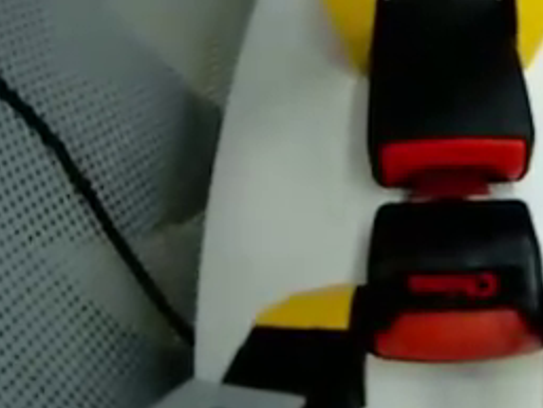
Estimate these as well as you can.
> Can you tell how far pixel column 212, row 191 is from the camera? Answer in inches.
7 in
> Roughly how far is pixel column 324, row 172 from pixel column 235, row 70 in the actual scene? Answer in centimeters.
6 cm
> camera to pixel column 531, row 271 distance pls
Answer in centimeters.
10 cm
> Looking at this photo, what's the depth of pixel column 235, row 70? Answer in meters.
0.19 m
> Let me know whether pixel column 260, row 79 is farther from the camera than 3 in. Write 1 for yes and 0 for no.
1
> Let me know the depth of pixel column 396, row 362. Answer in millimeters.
132 mm
